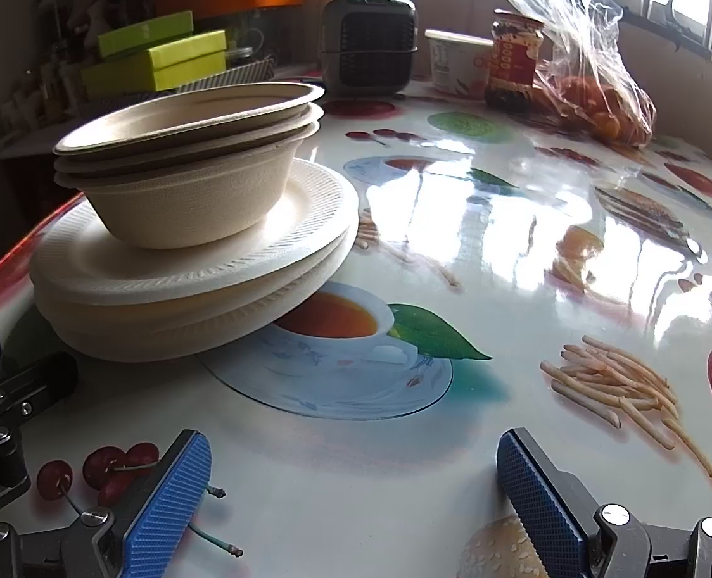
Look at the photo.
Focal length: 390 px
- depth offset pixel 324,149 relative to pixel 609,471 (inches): 7.8
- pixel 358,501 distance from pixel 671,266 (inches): 9.6
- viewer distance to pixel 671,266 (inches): 7.8
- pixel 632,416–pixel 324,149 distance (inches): 11.0
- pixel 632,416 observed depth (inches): 4.7
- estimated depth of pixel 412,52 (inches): 16.7
